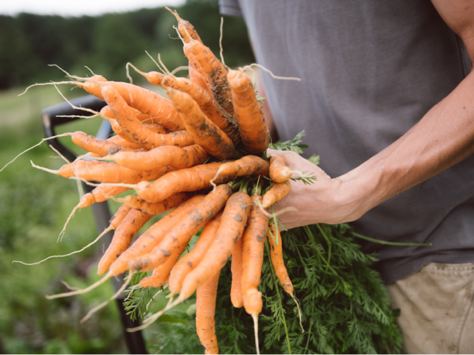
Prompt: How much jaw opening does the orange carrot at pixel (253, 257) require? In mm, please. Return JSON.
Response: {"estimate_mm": 23}

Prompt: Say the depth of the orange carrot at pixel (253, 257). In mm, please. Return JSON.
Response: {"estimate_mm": 375}

